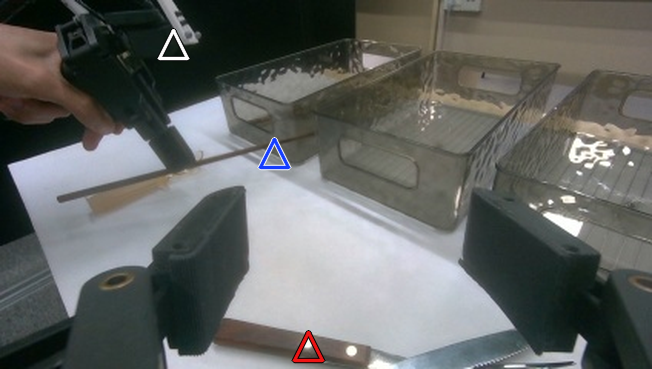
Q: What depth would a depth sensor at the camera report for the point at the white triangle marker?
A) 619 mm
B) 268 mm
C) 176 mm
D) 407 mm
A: B) 268 mm
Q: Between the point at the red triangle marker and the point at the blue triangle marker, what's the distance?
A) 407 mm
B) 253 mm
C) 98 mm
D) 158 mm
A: B) 253 mm
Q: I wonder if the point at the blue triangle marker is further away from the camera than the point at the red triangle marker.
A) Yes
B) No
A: A) Yes
